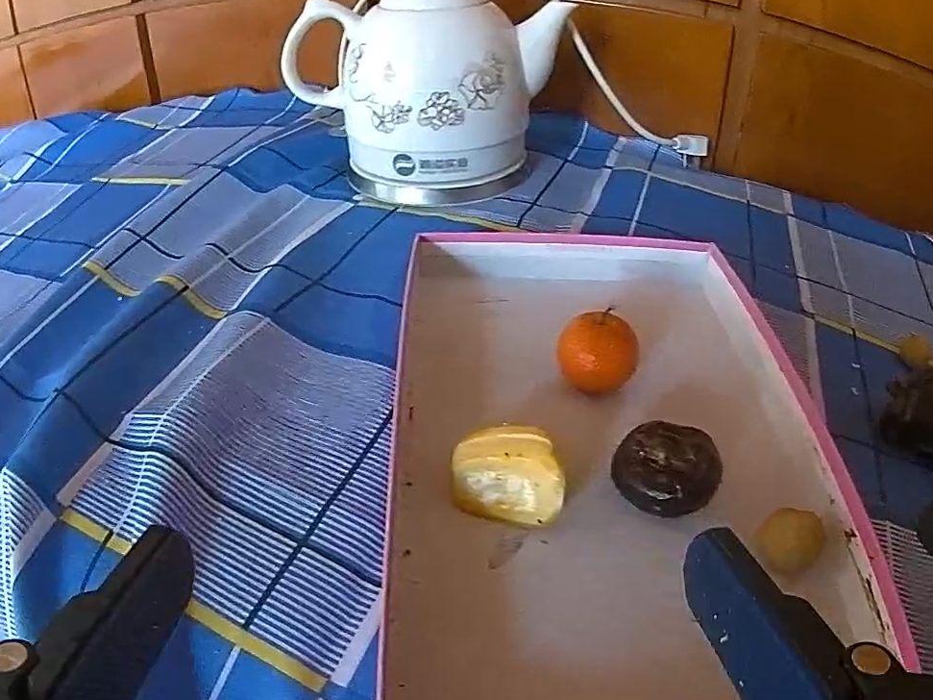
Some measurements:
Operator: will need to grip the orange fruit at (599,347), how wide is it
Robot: roughly 4.0 cm
